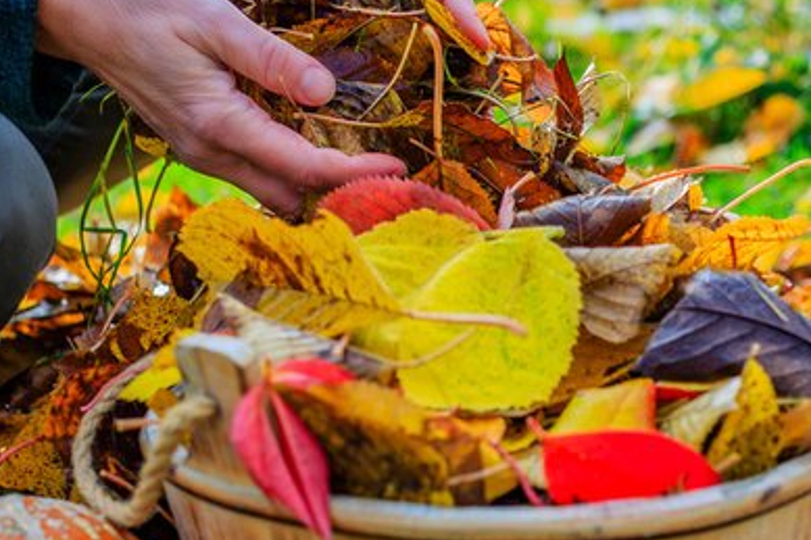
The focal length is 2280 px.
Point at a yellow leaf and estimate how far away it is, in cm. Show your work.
Pixel: (486, 349)
Edge pixels: (399, 380), (576, 270)
Apparent size = √((576 - 399)² + (380 - 270)²) = 208 px
Real size ≈ 10.0 cm
Depth = focal length × real size / apparent size = 2280 × 10.0 / 208 = 109.6 cm
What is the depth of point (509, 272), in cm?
110.1
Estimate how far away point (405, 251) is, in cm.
113.1
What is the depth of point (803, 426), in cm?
108.7
